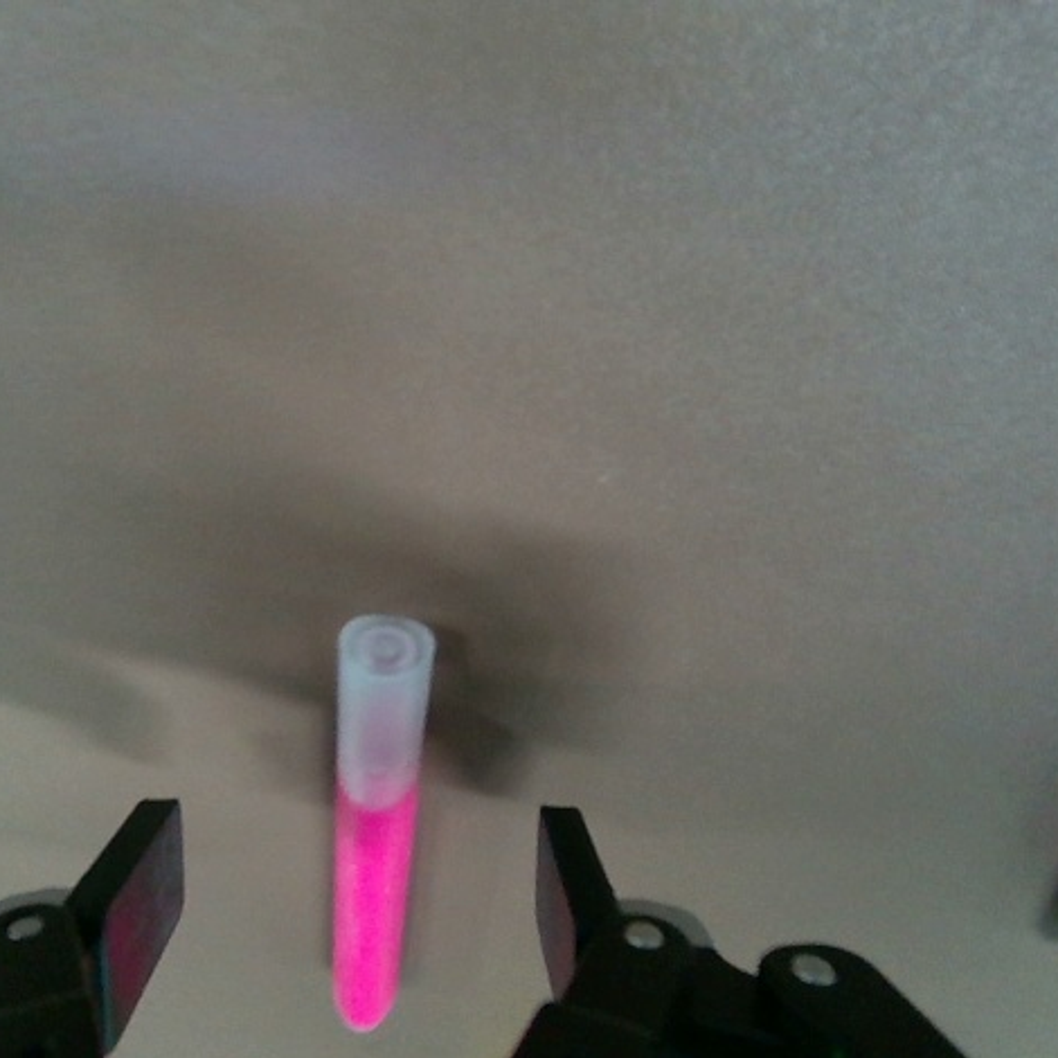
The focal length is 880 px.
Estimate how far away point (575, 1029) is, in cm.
9.0
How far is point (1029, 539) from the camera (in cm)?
11.8
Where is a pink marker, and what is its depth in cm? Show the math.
Pixel: (377, 867)
Edges: (334, 822), (417, 825)
Apparent size = sqrt((417 - 334)^2 + (825 - 822)^2) = 83 px
Real size ≈ 1.7 cm
Depth = focal length * real size / apparent size = 880 * 1.7 / 83 = 18.0 cm
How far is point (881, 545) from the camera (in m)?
0.122
